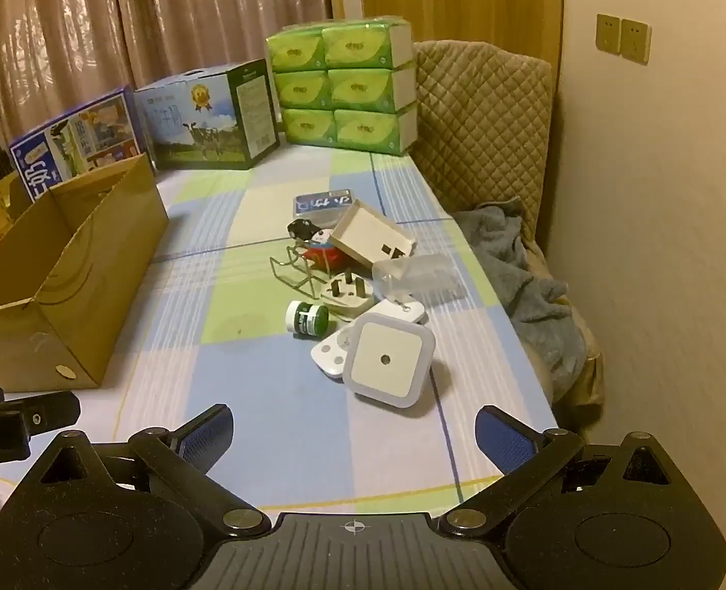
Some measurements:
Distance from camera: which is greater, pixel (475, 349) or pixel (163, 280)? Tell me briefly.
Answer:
Farther: pixel (163, 280)
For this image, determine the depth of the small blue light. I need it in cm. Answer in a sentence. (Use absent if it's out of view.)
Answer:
absent
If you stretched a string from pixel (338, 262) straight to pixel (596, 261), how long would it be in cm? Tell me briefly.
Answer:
Around 73.4 cm.
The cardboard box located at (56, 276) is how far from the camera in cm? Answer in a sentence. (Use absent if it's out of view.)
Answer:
It's 27.6 cm away.
